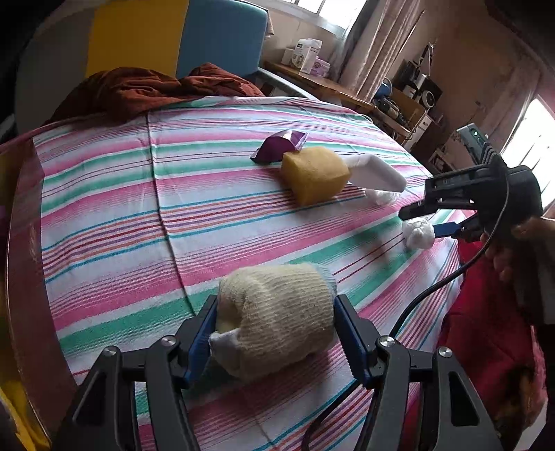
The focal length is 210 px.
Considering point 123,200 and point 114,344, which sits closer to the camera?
point 114,344

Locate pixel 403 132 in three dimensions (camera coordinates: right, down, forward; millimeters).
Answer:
(1037, -899, 1337)

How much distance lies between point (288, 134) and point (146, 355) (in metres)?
0.250

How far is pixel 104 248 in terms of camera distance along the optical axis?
0.388 ft

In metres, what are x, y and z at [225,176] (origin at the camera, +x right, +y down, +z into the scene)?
(-0.051, -0.068, 0.205)

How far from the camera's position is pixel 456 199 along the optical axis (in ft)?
0.509

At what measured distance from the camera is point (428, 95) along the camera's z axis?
1.404 metres

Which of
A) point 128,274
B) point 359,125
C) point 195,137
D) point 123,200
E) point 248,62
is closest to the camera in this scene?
point 128,274

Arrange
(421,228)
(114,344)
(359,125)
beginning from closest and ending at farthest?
(114,344) < (421,228) < (359,125)

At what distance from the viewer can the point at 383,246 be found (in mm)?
220

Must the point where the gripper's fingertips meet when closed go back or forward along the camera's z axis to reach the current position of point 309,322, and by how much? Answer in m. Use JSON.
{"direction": "back", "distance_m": 0.029}

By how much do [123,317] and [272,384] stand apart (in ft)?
0.322

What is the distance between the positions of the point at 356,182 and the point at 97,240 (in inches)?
10.51

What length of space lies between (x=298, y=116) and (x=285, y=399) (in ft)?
1.538

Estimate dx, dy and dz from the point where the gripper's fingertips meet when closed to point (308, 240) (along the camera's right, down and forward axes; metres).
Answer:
(0.029, -0.037, 0.057)

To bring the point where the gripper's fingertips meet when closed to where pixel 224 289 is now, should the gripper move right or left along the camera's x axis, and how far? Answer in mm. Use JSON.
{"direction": "left", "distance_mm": 26}

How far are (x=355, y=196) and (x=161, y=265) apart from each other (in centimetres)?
24.0

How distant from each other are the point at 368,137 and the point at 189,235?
21.18 inches

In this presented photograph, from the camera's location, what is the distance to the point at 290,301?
10.2 cm

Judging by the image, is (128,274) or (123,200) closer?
(128,274)

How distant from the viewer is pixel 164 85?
0.797 ft

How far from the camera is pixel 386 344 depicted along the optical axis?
0.069 metres

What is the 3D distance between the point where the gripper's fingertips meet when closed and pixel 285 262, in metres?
0.040

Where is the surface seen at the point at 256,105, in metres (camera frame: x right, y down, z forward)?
(-0.039, -0.280, 0.367)

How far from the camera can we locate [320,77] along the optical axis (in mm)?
1046

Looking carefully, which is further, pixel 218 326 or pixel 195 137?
pixel 195 137

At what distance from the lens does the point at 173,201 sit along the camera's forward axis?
16.4 centimetres
